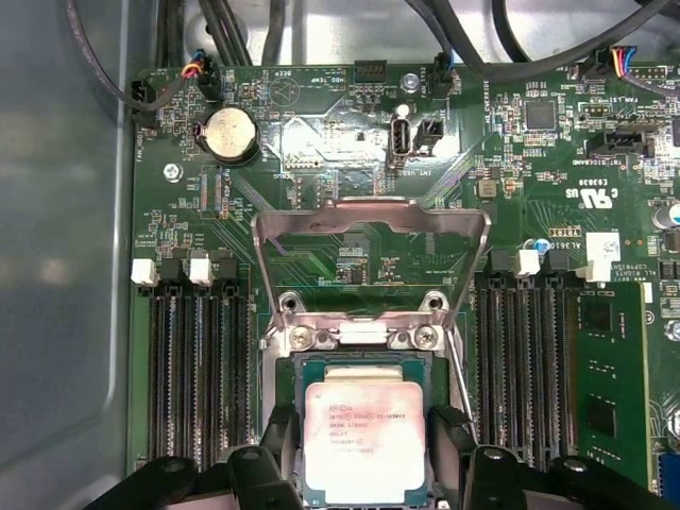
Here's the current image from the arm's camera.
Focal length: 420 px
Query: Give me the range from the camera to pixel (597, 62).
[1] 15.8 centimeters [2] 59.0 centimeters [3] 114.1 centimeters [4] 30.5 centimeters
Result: [1]
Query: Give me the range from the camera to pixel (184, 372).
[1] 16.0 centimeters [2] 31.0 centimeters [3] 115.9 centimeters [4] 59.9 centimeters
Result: [1]
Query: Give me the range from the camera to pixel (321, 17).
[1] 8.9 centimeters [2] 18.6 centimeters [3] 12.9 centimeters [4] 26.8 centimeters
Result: [2]
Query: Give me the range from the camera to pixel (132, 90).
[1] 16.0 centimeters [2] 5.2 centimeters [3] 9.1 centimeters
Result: [1]
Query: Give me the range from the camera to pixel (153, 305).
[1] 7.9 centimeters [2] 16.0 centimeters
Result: [2]
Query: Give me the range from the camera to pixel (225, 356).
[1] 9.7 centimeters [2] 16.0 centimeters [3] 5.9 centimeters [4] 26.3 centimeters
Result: [2]
